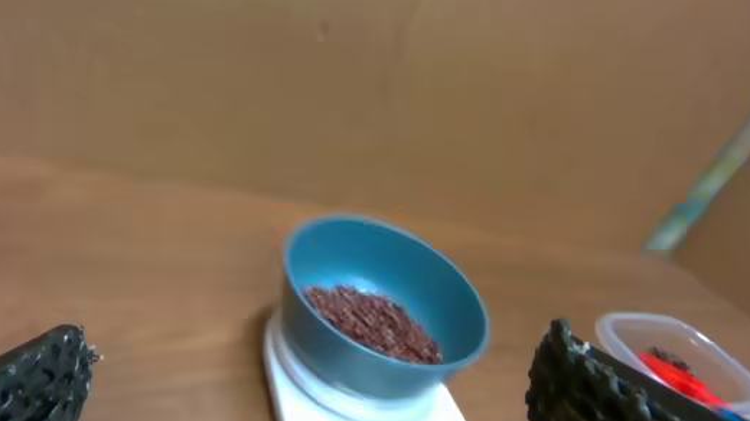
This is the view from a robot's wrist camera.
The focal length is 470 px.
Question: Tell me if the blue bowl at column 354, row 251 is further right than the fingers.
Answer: yes

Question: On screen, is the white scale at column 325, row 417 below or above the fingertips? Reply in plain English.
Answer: In the frame, the white scale at column 325, row 417 is below the fingertips.

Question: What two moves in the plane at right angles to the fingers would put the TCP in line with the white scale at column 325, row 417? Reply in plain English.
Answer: Lining the jaws up with the white scale requires a translation of 5 mm right and 224 mm down.

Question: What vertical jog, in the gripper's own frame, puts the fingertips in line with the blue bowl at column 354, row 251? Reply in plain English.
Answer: The up/down offset of the blue bowl at column 354, row 251 from the tool axis, in the tool frame, is 178 mm down.

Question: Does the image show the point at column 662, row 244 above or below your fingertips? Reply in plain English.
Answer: In the image, the point at column 662, row 244 is above the fingertips.

